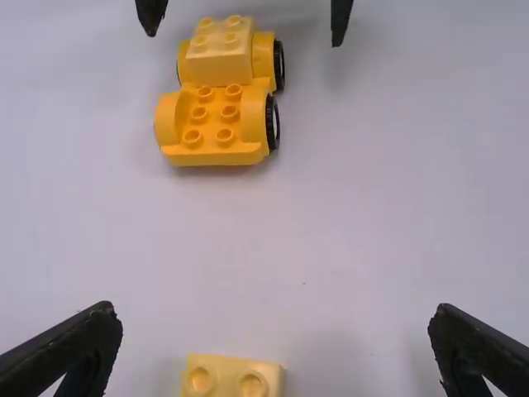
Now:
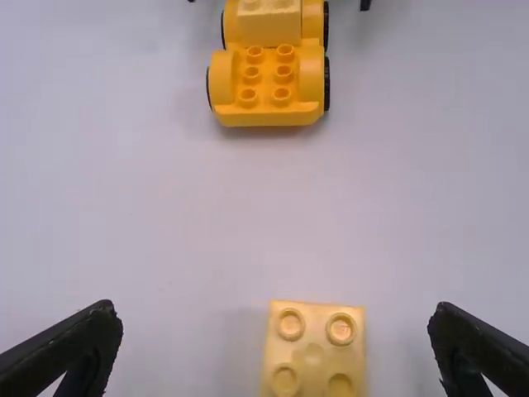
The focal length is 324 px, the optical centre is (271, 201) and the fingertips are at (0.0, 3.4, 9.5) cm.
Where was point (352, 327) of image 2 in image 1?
[263, 386]
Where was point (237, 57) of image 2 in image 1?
[187, 98]
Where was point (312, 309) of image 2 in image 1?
[227, 365]
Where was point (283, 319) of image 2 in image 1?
[195, 376]
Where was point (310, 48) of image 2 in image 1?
[257, 88]
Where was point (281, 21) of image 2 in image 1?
[227, 62]
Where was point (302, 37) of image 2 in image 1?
[253, 76]
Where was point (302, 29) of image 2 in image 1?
[253, 68]
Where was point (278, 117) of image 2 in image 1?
[221, 157]
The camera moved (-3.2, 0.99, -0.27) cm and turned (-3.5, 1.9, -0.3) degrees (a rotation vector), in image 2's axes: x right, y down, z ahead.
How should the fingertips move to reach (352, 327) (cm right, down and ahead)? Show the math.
In image 1: (263, 386)
Lens distortion: small
Corrected for the turn = (263, 386) rotated by (3.5, -1.9, 0.3) degrees = (252, 361)
Parallax in x = 252 - 352 = -100 px
Pixels from centre = 252 - 271 = -19 px
Depth = (focal length * move right - pixels from centre * move ahead) / parallax = (324 * (-3.2) - (-19) * (-0.27)) / (-100) = (-1036.8 - 5.13) / (-100) = -1041.93 / (-100) = 10.4 cm
Right of the camera = (x - centre x) * depth / focal length = (352 - 271) * 10.4 / 324 = 2.6 cm
Down from the camera = (y - centre y) * depth / focal length = (327 - 201) * 10.4 / 324 = 4.0 cm
From the fingertips = (right, down, depth) - fingertips = (2.6, 4.0, 10.4) - (0.0, 3.4, 9.5) = (2.6, 0.6, 0.9) cm
Would the fingertips close on that exact spot? maybe
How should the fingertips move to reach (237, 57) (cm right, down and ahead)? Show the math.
In image 1: (187, 98)
Lens distortion: small
Corrected for the turn = (187, 98) rotated by (3.5, -1.9, 0.3) degrees = (174, 74)
Parallax in x = 174 - 237 = -63 px
Pixels from centre = 174 - 271 = -97 px
Depth = (focal length * move right - pixels from centre * move ahead) / parallax = (324 * (-3.2) - (-97) * (-0.27)) / (-63) = (-1036.8 - 26.19) / (-63) = -1062.99 / (-63) = 16.9 cm
Right of the camera = (x - centre x) * depth / focal length = (237 - 271) * 16.9 / 324 = -1.8 cm
Down from the camera = (y - centre y) * depth / focal length = (57 - 201) * 16.9 / 324 = -7.5 cm
From the fingertips = (right, down, depth) - fingertips = (-1.8, -7.5, 16.9) - (0.0, 3.4, 9.5) = (-1.8, -10.9, 7.4) cm
Would the fingertips close on that exact spot? no
